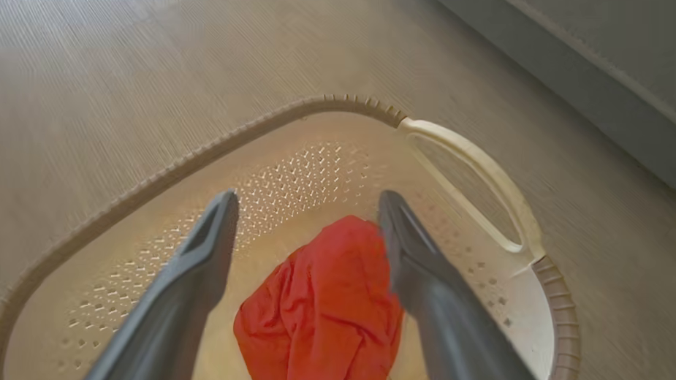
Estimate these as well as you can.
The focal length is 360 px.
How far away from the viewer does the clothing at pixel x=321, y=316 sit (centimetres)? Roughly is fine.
Looks like 28 centimetres.
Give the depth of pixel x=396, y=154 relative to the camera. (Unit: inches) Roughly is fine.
That's 10 inches.
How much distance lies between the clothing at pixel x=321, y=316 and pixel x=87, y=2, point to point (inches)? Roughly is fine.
I get 21 inches.
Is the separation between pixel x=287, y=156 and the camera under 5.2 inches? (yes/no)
no
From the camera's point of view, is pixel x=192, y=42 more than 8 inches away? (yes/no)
yes
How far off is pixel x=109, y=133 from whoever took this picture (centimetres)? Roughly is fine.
39 centimetres.
